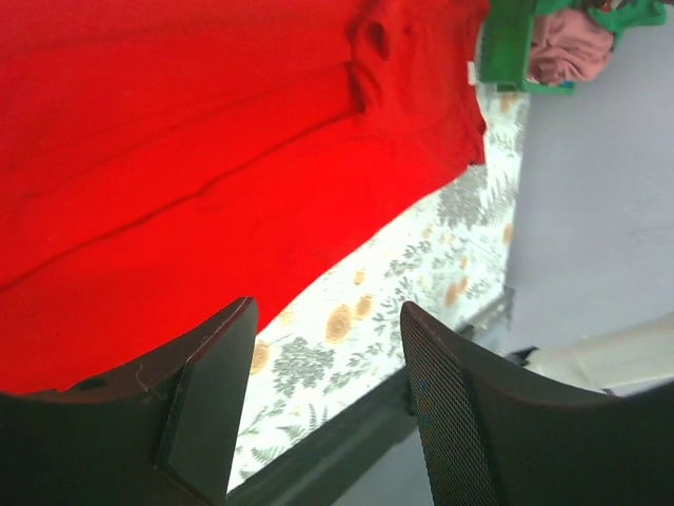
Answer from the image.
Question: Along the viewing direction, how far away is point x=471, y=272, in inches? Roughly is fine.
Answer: about 26 in

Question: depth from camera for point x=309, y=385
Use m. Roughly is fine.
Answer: about 0.40 m

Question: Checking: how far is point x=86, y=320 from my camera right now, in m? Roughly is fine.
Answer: about 0.23 m

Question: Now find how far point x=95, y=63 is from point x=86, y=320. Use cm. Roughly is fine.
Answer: about 14 cm

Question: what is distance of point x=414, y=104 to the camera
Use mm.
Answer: about 420 mm

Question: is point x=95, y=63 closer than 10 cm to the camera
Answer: no

